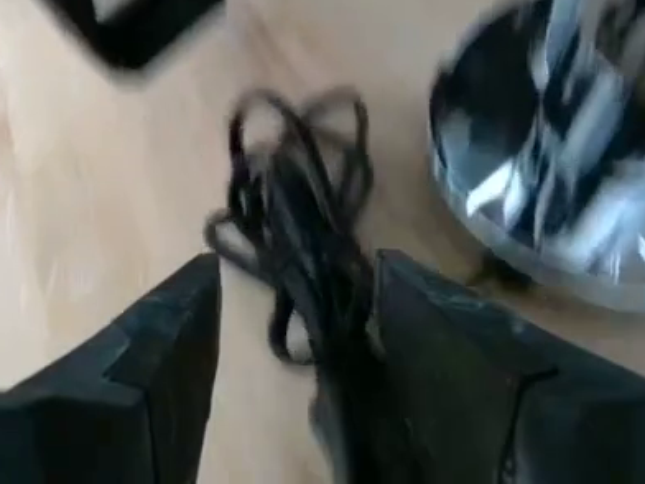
- From the tips of the fingers, how far forward along the approach axis is the round silver socket disc at (584,204)?
- 24 millimetres
- What's the planar correction from the current tool axis to the round silver socket disc at (584,204)?
- 69 millimetres to the right; 7 millimetres up
